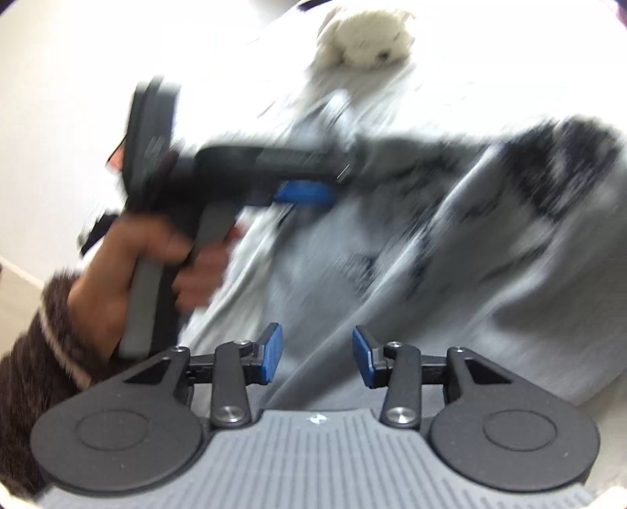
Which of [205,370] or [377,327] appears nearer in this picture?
[205,370]

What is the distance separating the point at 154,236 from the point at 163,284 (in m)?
0.03

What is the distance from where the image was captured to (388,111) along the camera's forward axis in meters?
0.30

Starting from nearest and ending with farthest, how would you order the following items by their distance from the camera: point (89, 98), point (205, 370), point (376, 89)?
point (205, 370) < point (376, 89) < point (89, 98)

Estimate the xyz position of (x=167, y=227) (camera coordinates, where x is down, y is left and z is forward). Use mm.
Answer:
(-18, 87, 155)

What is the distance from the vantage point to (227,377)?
0.07 meters

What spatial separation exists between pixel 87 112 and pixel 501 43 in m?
1.60

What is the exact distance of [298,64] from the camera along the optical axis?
0.51 metres

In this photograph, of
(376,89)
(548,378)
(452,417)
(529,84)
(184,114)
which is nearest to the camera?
(452,417)

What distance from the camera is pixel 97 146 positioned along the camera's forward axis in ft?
3.49

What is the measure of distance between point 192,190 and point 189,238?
0.03 metres

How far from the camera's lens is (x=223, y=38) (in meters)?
1.35

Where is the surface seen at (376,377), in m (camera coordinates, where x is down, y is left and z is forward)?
(0.040, -0.020, 0.091)

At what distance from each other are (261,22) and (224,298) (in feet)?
6.70

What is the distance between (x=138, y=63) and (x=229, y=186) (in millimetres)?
1602

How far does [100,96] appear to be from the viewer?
3.213ft

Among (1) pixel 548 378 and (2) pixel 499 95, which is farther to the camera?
(2) pixel 499 95

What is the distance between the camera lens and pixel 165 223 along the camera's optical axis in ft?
0.51

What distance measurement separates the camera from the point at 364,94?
34.2 cm

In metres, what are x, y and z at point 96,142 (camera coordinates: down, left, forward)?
(-0.578, 1.089, 1.054)

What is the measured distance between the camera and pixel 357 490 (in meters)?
0.04

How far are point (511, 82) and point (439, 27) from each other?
250 mm
